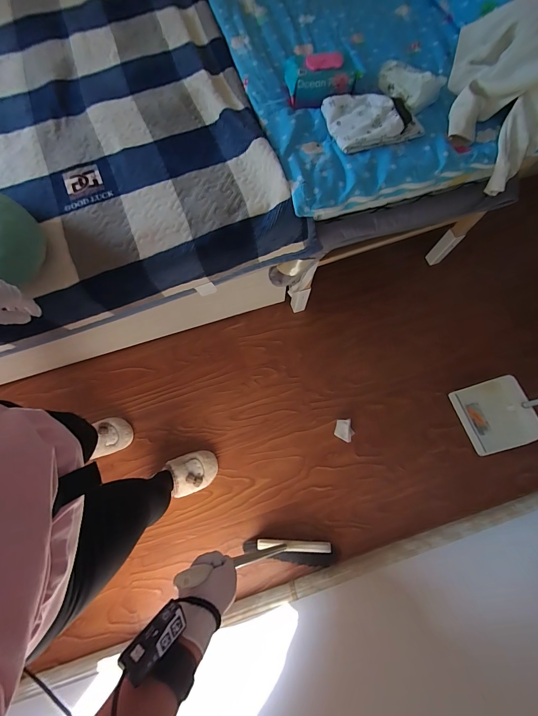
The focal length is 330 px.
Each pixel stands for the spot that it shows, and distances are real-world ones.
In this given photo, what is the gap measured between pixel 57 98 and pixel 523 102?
1.232m

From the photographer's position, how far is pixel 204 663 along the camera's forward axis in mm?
858

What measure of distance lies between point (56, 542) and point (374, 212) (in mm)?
992

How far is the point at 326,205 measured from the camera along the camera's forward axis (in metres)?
0.776

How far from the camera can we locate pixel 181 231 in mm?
786

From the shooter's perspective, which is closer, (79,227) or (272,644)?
(79,227)

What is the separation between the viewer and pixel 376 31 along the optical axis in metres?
0.919

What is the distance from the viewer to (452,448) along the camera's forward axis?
124.4 cm

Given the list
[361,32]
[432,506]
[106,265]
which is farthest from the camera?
[432,506]

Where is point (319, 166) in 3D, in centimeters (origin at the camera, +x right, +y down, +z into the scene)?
(12.4, -47.7, 79.5)

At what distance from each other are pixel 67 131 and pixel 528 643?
158.1 cm

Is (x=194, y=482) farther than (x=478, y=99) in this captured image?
Yes

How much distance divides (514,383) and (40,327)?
156.1 cm

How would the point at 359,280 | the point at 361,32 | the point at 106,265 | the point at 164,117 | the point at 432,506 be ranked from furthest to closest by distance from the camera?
the point at 359,280 > the point at 432,506 > the point at 361,32 > the point at 164,117 > the point at 106,265

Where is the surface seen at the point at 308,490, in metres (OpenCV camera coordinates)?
(0.139, 0.474, 1.197)

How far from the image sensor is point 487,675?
2.061 ft

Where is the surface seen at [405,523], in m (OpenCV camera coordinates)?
(0.476, 0.577, 1.181)

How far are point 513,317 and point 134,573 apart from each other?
1760 millimetres

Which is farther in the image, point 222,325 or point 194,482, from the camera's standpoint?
point 222,325

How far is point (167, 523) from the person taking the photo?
3.856 ft

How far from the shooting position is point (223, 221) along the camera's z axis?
790 mm

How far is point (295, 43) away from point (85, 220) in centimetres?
86.0

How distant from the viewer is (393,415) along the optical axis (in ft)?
4.165
